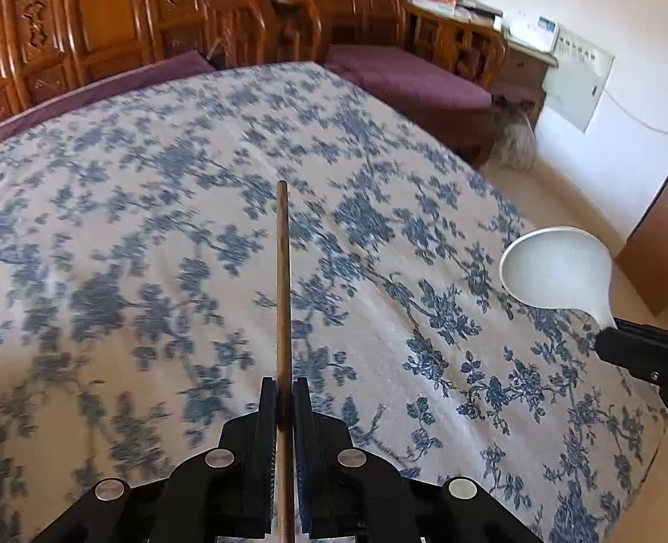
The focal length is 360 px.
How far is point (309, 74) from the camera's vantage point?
57.8cm

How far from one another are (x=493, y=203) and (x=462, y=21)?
1.120 meters

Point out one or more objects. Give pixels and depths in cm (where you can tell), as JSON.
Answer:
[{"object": "blue floral tablecloth", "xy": [113, 266], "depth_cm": 24.5}, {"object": "single brown chopstick", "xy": [282, 289]}]

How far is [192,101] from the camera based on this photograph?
46.1cm

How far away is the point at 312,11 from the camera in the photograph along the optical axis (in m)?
0.640

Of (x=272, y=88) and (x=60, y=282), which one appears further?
(x=272, y=88)

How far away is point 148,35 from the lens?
0.862 meters

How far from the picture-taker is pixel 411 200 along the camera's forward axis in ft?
1.137

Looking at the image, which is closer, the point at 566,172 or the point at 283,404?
the point at 283,404

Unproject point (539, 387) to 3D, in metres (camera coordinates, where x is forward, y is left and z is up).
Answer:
(0.227, -0.159, -0.083)

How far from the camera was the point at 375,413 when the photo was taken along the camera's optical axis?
20.1 cm

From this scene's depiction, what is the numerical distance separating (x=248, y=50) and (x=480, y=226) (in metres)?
0.702

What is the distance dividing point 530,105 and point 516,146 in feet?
0.729

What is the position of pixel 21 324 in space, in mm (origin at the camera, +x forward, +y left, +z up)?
(195, 243, -36)

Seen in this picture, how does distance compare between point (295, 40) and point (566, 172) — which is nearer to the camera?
point (295, 40)

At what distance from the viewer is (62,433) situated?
0.155 metres

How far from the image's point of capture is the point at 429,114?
0.919 meters

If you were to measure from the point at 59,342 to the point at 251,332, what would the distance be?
14.4 centimetres
